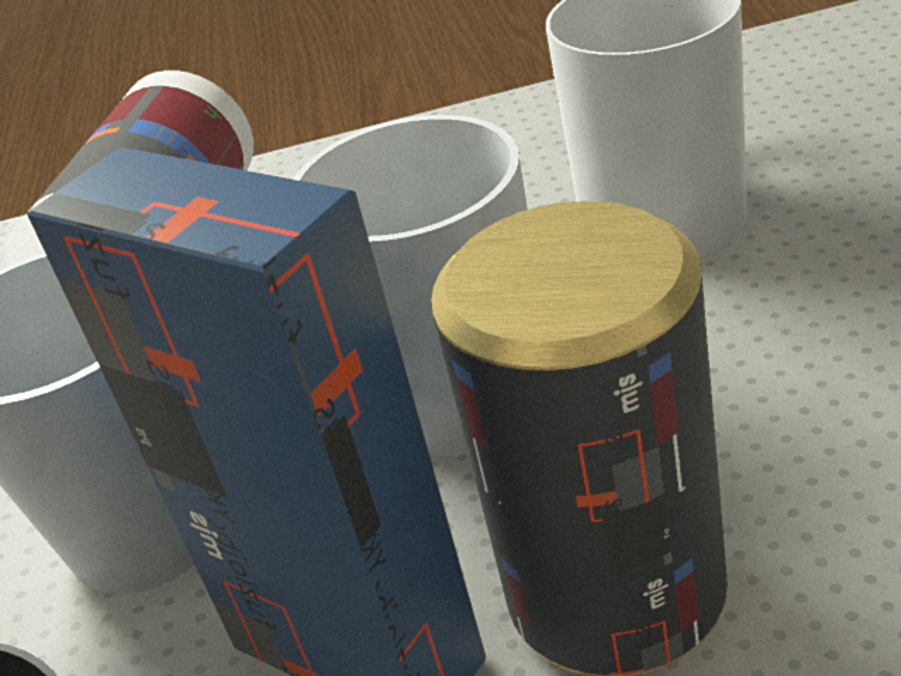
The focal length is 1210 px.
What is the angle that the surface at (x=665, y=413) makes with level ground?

90 deg.

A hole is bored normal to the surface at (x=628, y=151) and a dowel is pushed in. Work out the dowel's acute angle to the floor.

1 deg.

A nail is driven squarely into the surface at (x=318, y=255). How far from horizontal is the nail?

0 deg.

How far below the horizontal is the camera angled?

37 deg.

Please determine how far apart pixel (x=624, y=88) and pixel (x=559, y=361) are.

8.0 in.

